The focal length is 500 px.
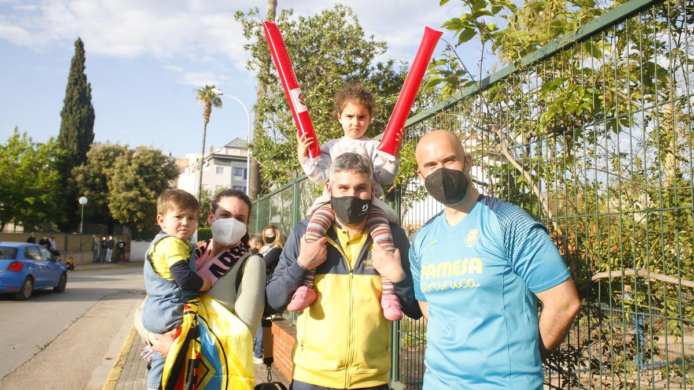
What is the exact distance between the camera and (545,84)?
9.01 feet

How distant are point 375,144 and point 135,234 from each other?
150 feet

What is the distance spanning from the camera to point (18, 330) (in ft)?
32.1

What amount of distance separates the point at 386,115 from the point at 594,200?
8.47 meters

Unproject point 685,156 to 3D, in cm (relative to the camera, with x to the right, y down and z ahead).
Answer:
(140, -16, 208)

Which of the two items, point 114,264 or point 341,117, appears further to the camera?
point 114,264

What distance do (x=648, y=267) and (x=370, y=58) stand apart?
1015cm

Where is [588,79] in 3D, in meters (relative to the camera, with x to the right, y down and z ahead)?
(1.29, -0.62, 2.69)

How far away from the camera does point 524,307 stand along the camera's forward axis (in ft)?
6.87

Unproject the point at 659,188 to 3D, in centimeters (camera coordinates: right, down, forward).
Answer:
(132, -3, 212)

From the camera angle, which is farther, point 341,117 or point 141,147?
point 141,147

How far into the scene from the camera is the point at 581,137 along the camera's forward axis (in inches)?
101

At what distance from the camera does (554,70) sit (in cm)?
280

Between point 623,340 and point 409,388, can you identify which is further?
point 409,388

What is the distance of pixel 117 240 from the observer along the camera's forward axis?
3875cm

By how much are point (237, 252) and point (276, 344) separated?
14.6 feet

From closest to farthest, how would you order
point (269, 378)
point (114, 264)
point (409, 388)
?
point (269, 378) < point (409, 388) < point (114, 264)

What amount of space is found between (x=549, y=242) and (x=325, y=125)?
8.39m

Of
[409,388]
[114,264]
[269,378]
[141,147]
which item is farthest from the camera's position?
[141,147]

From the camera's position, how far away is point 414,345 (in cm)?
445

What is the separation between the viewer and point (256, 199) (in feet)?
47.2

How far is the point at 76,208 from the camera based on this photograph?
42.4 m

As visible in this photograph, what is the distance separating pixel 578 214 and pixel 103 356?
7922mm
